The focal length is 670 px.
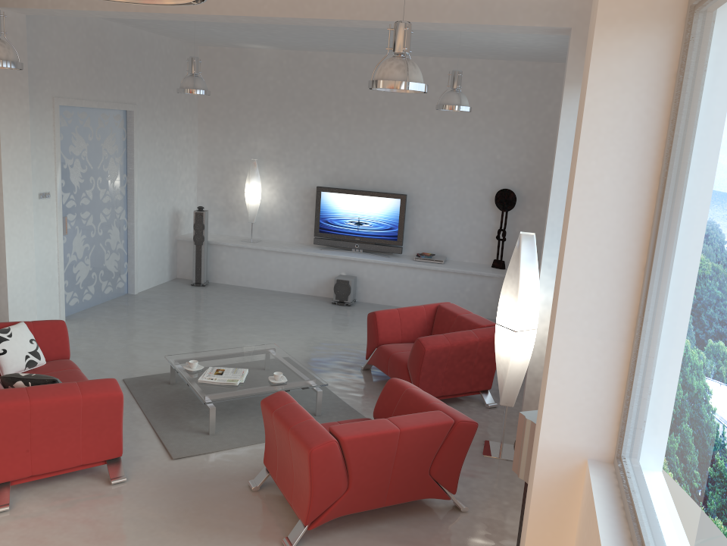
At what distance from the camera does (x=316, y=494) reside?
12.8 ft

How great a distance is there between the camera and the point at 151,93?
9.16 meters

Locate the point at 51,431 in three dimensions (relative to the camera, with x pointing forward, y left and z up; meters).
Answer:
(4.32, 2.00, -1.01)

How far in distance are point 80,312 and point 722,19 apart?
7.93 m

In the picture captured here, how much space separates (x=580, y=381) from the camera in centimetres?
270

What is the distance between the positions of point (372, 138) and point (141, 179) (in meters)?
3.30

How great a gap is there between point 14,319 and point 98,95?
2881 millimetres

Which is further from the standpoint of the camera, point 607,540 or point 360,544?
point 360,544

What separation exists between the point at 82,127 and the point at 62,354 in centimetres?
343

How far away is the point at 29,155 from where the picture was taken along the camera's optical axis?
6818 mm

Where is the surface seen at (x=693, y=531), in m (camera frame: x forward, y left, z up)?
(1.64, -0.81, -0.64)

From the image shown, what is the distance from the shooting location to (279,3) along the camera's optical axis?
18.1ft

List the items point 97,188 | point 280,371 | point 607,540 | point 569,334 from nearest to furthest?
point 607,540, point 569,334, point 280,371, point 97,188

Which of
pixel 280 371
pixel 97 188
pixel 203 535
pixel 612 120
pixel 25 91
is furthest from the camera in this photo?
pixel 97 188

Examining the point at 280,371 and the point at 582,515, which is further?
the point at 280,371

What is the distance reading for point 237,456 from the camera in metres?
5.04

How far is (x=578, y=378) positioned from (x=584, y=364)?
2.4 inches

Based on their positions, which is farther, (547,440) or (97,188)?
(97,188)

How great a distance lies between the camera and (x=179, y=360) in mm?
6098

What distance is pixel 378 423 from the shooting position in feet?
13.3

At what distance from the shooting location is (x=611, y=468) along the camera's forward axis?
2691 mm

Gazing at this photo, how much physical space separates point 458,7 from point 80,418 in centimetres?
404

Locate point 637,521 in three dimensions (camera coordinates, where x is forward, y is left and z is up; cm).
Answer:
(222, -91, -82)
